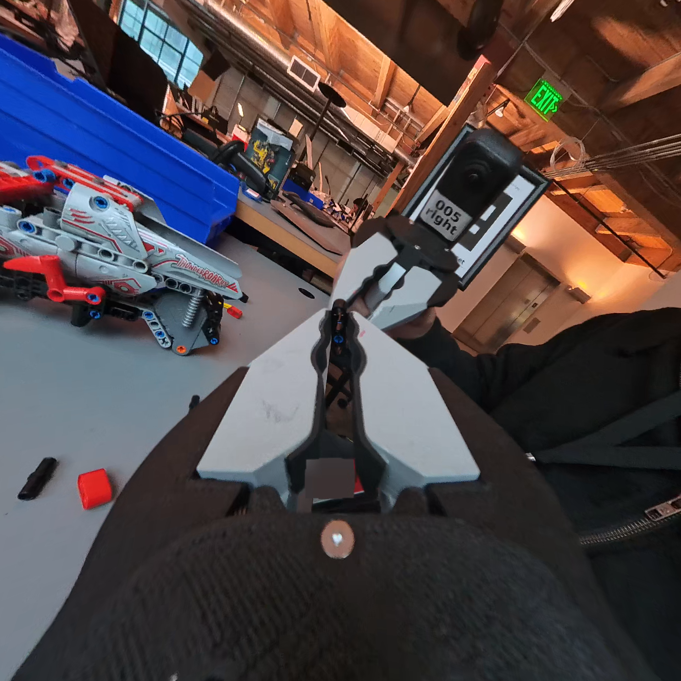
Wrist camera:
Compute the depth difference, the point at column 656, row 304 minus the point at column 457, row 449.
about 11.3ft

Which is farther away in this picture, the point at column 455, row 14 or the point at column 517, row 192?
the point at column 455, row 14

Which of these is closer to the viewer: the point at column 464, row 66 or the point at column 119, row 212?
the point at column 119, row 212

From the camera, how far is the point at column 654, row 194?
about 11.1ft

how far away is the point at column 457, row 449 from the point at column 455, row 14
about 14.5ft

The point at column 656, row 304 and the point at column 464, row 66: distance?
about 11.8ft

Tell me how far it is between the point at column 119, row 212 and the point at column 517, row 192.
about 2.6ft

